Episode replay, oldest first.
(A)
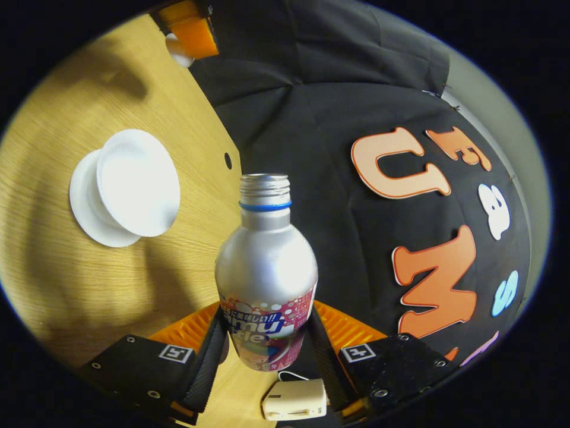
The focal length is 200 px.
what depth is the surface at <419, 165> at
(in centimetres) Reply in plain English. I'd estimate 50.3 centimeters.
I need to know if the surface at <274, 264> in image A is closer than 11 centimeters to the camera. yes
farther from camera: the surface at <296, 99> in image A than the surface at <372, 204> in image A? yes
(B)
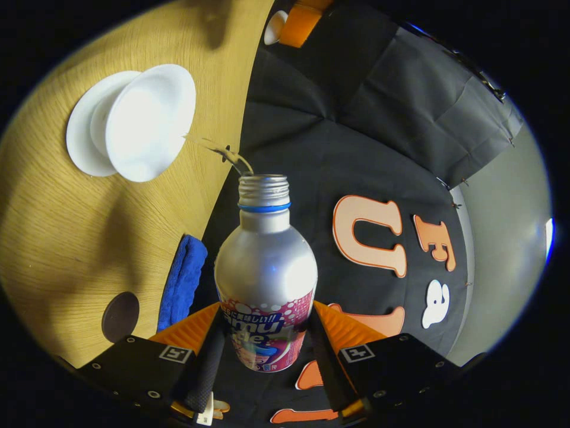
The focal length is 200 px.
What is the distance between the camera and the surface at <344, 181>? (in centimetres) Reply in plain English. Somewhere near 67.9 centimeters.
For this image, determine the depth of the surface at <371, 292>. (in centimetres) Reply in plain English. About 49.5 centimeters.
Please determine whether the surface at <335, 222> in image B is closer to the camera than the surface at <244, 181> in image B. no
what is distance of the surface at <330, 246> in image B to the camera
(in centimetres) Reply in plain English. Roughly 55.1 centimeters.
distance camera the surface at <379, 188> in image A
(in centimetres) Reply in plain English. It's about 51.8 centimeters away.
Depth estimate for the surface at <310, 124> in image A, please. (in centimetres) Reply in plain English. 64.1 centimeters or so.
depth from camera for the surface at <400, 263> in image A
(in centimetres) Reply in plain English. 43.6 centimeters from the camera.
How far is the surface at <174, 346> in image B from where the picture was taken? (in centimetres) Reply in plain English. I'd say 5.8 centimeters.
